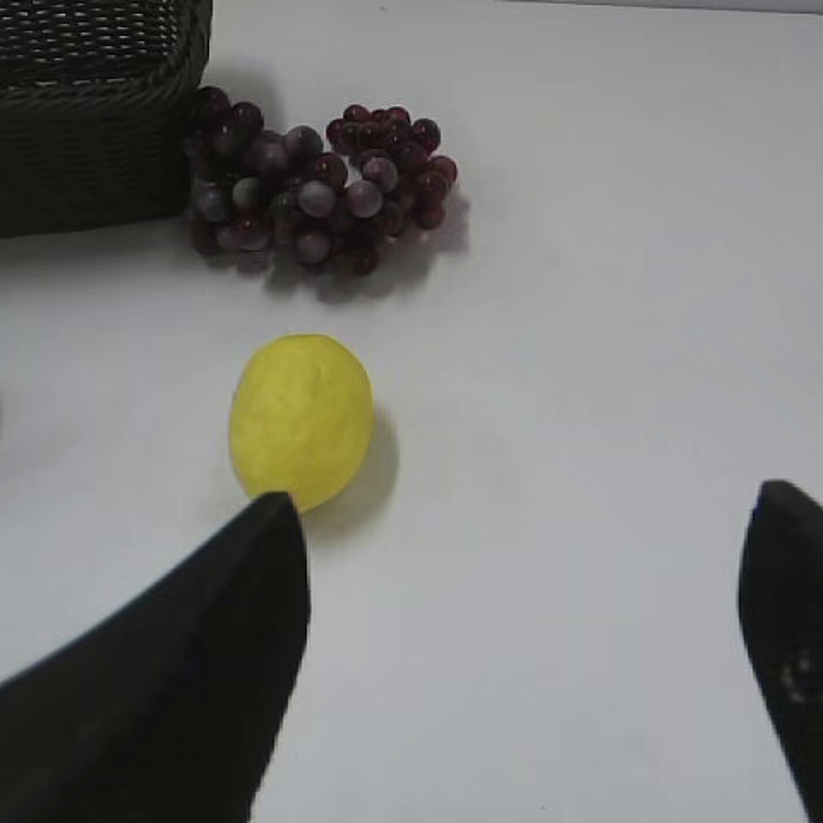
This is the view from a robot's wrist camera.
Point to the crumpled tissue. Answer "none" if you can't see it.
none
